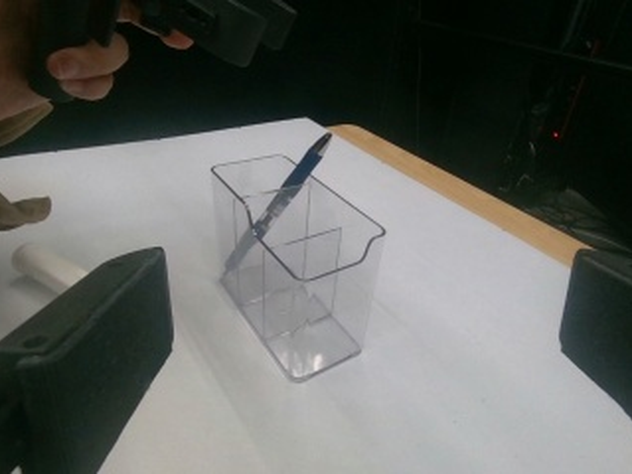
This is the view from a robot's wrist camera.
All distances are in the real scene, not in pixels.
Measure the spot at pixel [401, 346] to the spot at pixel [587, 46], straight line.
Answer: About 212.3 cm, straight-line.
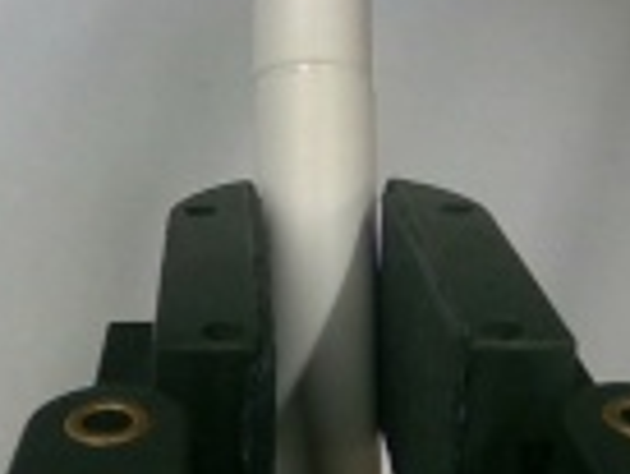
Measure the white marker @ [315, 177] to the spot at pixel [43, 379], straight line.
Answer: About 11.6 cm, straight-line.
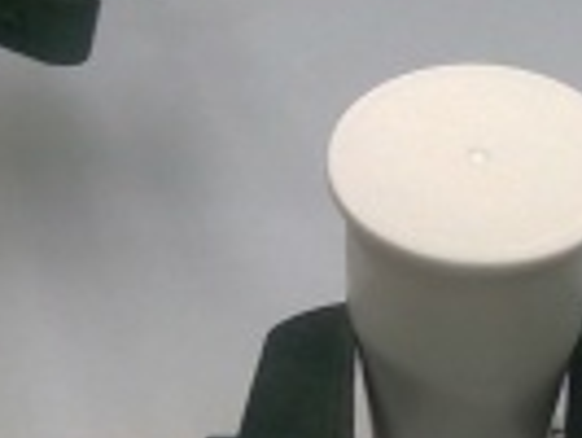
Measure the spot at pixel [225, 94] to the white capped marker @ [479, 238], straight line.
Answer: About 37.0 cm, straight-line.
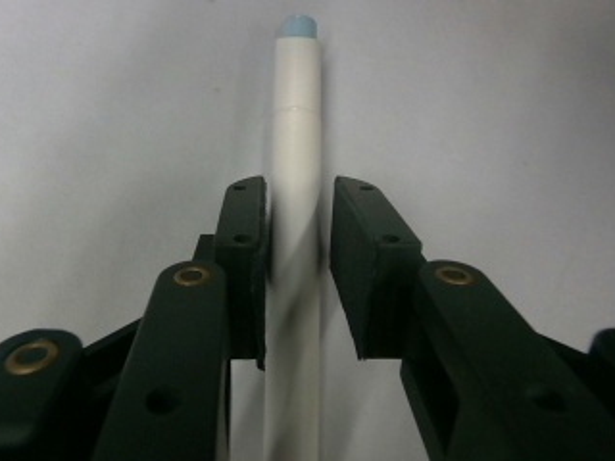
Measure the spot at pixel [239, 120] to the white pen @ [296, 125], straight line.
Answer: About 2.4 cm, straight-line.
